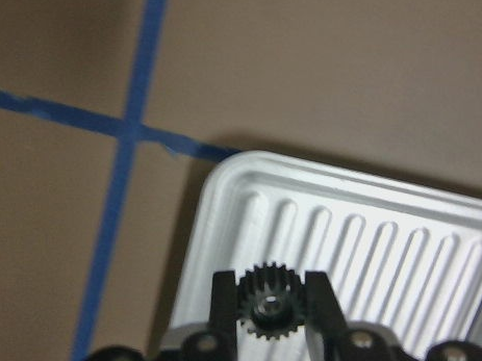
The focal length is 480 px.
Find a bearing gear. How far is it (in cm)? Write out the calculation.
Position in the image: (270, 291)
Edge pixels: (271, 264), (271, 337)
Apparent size = 337 - 264 = 73 px
Real size ~ 2.2 cm
Distance from the camera = focal length * real size / apparent size = 480 * 2.2 / 73 = 14.5 cm
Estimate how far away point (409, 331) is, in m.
0.298
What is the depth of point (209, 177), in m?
0.243
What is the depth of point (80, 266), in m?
0.265
